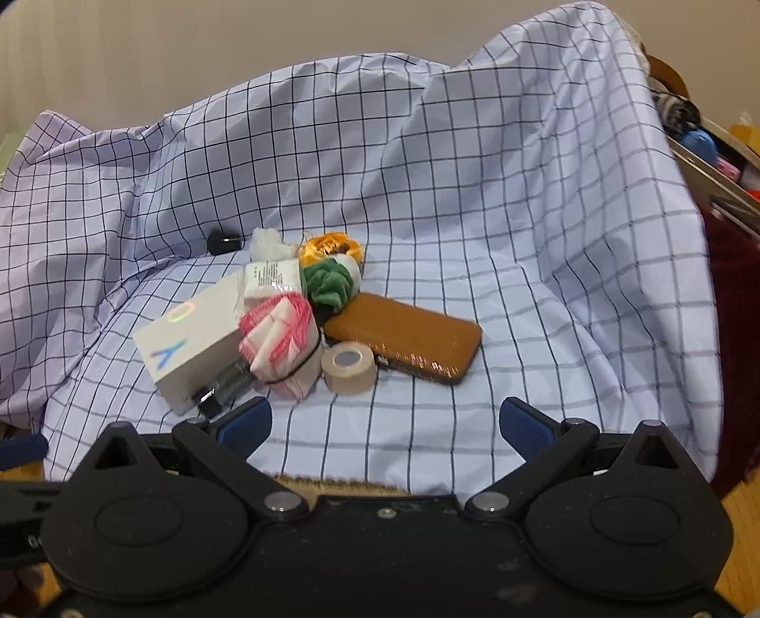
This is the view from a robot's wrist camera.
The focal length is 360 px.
Please estimate how far the beige tape roll at (349, 367) lies from the white rectangular box at (190, 342).
Somewhere around 6.3 inches.

What is the depth value of the white rectangular box at (190, 342)?
The camera is 12.1 inches from the white rectangular box at (190, 342).

Width of the beige tape roll at (349, 367) please.
Close to 1.9 inches.

What's your best estimate of how long the flat brown leather case at (409, 339) is?
That's around 6.2 inches.

Which has more distance from the camera: the flat brown leather case at (409, 339) or the white fluffy tuft at (267, 243)?
The white fluffy tuft, it's more distant.

